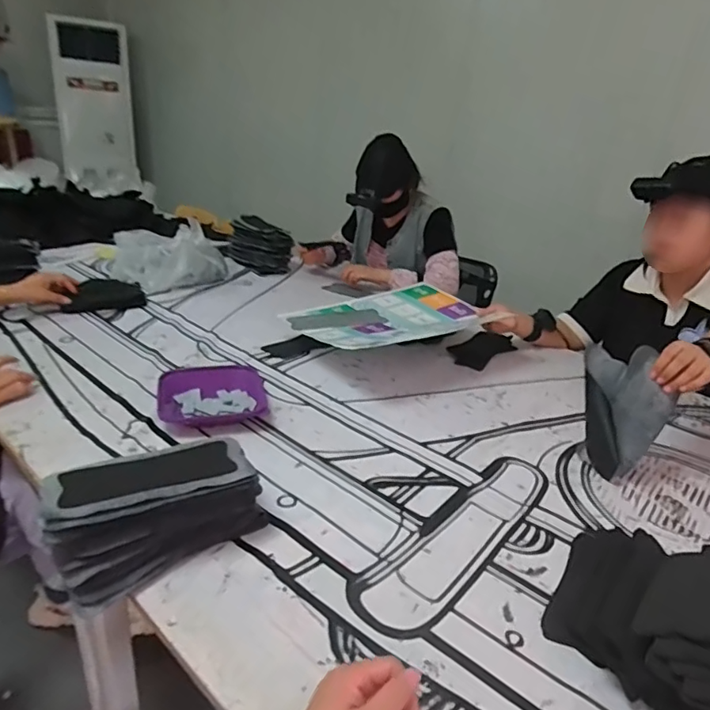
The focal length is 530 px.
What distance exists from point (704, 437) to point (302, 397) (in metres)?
0.840

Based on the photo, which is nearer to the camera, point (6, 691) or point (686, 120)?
point (6, 691)

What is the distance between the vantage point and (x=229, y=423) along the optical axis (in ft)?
3.111

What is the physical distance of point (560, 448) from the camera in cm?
98.0

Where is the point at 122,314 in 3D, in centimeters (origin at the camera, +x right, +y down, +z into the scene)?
(-65.6, -11.4, 149.3)

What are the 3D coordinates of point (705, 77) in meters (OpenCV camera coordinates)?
(1.345, -1.065, 2.013)

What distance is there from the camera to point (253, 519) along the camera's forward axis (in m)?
0.728

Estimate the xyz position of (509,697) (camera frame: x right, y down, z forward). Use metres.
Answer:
(0.159, 0.353, 0.540)

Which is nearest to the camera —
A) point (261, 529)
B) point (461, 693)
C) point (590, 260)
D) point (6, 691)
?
point (461, 693)

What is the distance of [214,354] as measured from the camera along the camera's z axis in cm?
126.2

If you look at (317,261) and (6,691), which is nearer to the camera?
(6,691)

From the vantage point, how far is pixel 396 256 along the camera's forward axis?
6.340ft

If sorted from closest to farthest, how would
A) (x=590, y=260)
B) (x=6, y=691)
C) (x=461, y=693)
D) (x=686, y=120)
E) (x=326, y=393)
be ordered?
(x=461, y=693), (x=326, y=393), (x=6, y=691), (x=686, y=120), (x=590, y=260)

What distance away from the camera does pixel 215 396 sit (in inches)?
41.59

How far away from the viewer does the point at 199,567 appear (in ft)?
2.165

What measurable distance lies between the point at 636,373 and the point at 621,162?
67.62 inches

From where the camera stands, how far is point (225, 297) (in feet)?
5.327

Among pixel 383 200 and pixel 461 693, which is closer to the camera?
pixel 461 693

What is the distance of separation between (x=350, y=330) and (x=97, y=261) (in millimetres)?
1206

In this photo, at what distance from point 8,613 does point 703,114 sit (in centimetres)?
284.4

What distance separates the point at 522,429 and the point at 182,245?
4.163ft

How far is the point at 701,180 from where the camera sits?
1.268m

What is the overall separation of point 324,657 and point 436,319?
91.7cm
